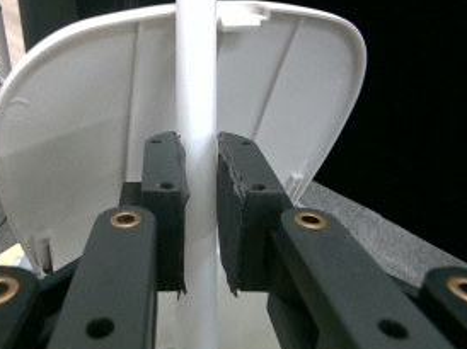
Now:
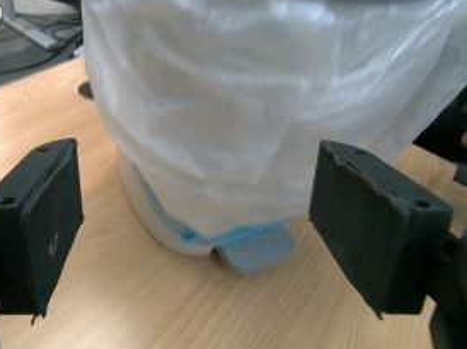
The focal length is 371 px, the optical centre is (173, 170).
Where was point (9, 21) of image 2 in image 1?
[5, 81]
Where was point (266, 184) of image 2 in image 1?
out of view
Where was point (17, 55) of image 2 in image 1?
hidden
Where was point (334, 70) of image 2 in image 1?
out of view
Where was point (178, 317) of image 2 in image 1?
out of view
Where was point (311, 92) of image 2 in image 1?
out of view
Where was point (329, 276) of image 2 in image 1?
out of view
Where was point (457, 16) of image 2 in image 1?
out of view
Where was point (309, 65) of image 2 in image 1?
out of view
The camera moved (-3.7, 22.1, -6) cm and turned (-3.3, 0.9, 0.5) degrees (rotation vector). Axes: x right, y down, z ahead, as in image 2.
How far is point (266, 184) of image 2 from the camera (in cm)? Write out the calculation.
Match in image 1: out of view, so can't triangulate
Depth ≈ 22.6 cm
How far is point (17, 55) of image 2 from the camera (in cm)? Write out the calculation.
Match in image 1: hidden, so can't triangulate
Depth ≈ 167.8 cm
